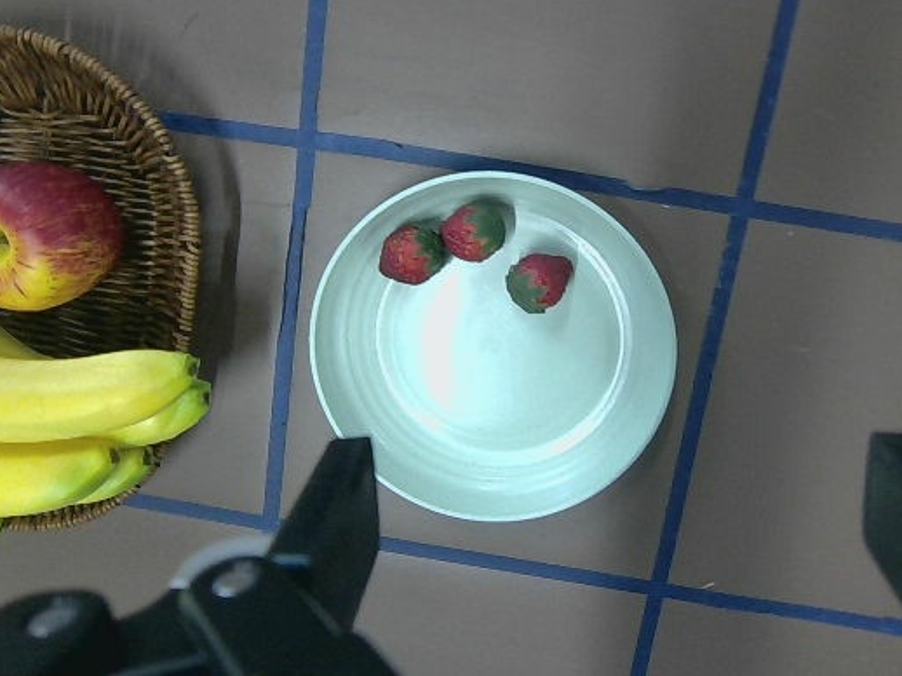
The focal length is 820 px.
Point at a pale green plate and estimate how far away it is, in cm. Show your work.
Pixel: (502, 413)
Endpoints: (365, 217), (620, 472)
Apparent size = √((620 - 365)² + (472 - 217)²) = 361 px
Real size ≈ 19.6 cm
Distance = focal length × real size / apparent size = 820 × 19.6 / 361 = 44.5 cm
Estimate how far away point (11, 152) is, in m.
0.444
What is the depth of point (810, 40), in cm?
41.6
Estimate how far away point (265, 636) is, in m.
0.088
